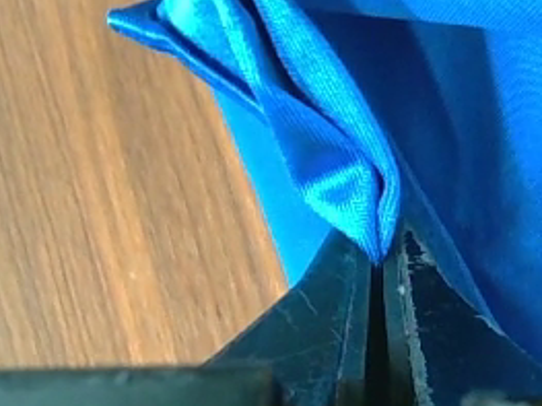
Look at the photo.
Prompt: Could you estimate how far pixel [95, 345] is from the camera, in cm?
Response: 22.7 centimeters

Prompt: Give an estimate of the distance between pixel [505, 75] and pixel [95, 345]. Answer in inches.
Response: 5.6 inches

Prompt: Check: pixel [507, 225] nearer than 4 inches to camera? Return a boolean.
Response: false

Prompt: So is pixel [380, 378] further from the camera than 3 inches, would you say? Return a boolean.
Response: true

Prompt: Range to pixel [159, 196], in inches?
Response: 8.0 inches

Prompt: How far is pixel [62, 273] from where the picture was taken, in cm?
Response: 23.4 centimeters

